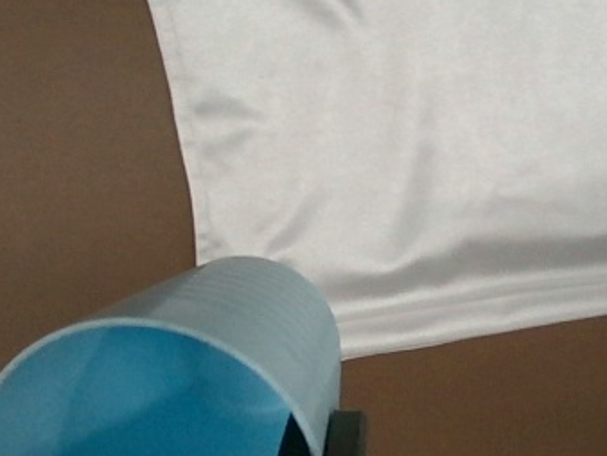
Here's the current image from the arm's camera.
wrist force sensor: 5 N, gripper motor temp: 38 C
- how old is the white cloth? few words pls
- Can't tell from the photo
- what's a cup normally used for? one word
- Drinking
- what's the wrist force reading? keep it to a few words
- 5 N
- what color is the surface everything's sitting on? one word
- Brown
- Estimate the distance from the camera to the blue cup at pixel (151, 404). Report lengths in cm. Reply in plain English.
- The z-distance from the camera to the blue cup at pixel (151, 404) is 20.1 cm.
